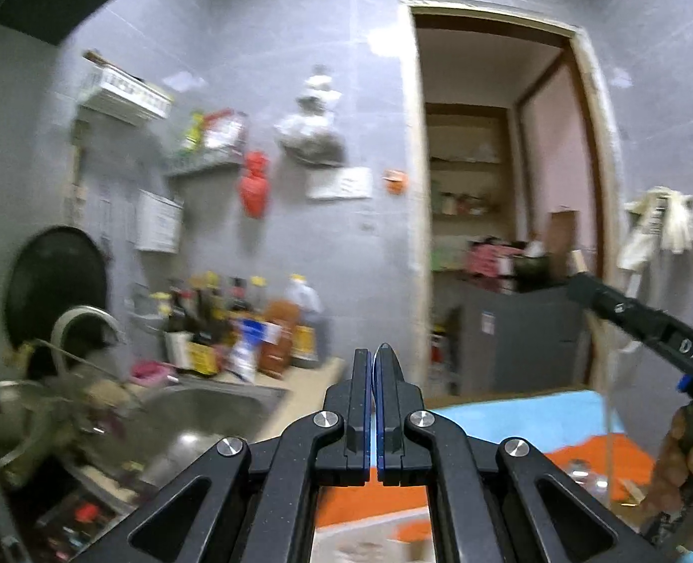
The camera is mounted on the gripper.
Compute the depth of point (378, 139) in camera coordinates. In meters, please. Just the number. 0.816
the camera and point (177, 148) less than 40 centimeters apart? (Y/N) N.
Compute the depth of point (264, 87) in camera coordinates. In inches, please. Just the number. 33.1
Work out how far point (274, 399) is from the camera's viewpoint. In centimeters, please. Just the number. 64.0
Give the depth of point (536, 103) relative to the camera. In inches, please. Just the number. 55.4
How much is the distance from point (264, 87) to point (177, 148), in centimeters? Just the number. 35.0
